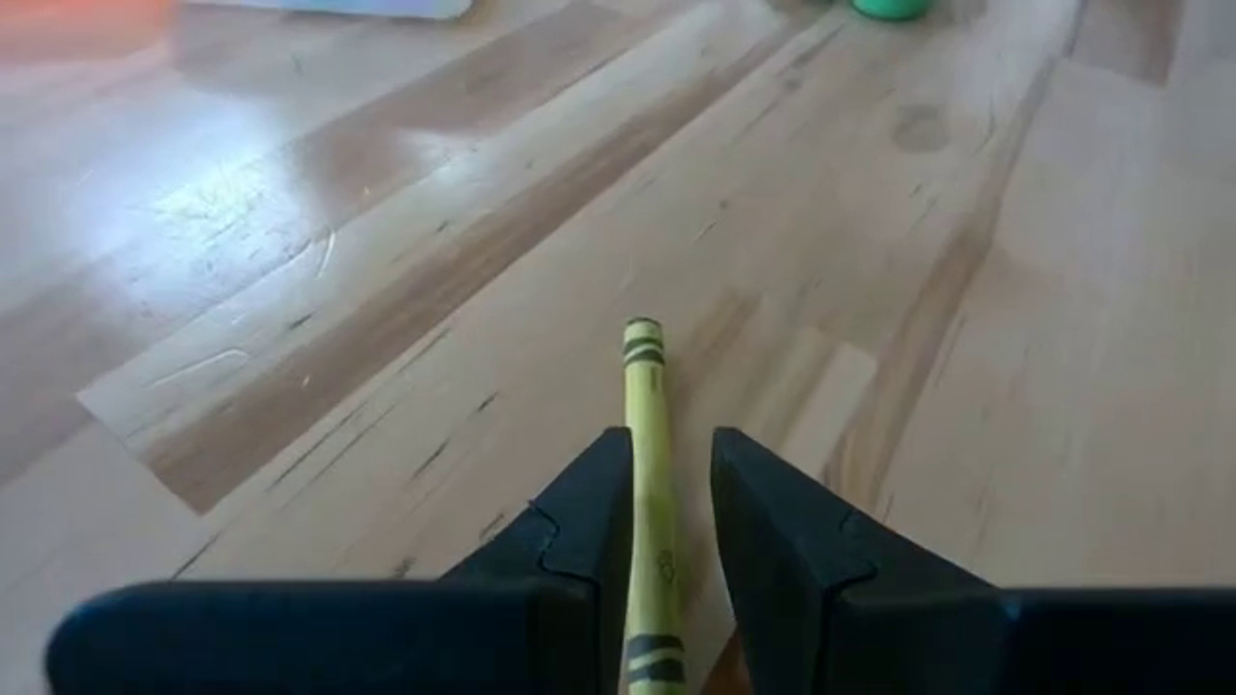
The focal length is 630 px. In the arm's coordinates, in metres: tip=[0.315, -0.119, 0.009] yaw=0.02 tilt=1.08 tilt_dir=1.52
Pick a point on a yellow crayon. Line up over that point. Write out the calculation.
Yellow crayon: at (649, 491)
Where the gripper would land: (670, 489)
Gap right in the picture ≈ -0.004 m
Gap up in the picture ≈ -0.001 m
Picture right, in the arm's axes = (cos(yaw), sin(yaw)) = (cos(0.02), sin(0.02)) = (1.000, 0.020)
Picture up, in the arm's axes = (-sin(yaw), cos(yaw)) = (-0.020, 1.000)
Move = gap right * picture right + gap up * picture up = -0.004 * (1.000, 0.020) + (-0.001) * (-0.020, 1.000) = (-0.004, -0.001) m
New position = tip + move = (0.315, -0.119) + (-0.004, -0.001) = (0.311, -0.120) m
Distance to move = sqrt((-0.004)^2 + (-0.001)^2) = 0.004 m
Lined up already (within 0.02 m)? 0.004 < 0.02, so yes
